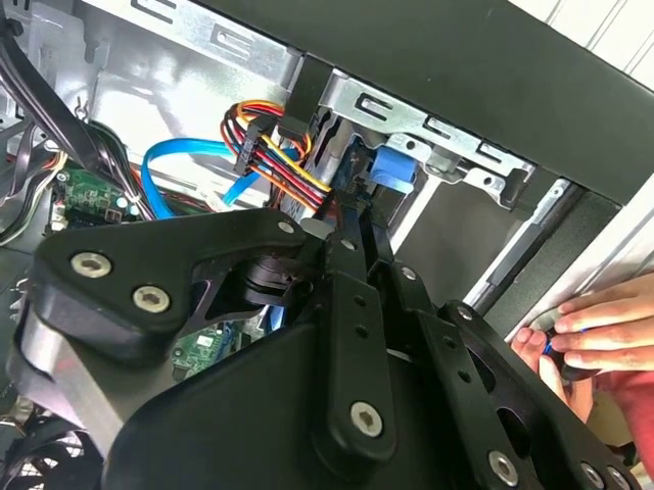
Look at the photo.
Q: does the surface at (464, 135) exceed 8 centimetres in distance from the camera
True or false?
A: True
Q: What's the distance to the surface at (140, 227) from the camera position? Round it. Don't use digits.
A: Eight centimetres
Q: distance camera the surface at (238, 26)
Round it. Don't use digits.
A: Eleven centimetres
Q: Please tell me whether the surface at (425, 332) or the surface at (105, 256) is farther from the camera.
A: The surface at (425, 332)
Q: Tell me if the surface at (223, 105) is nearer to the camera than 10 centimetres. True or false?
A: False
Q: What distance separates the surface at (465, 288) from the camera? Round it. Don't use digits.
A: Nineteen centimetres
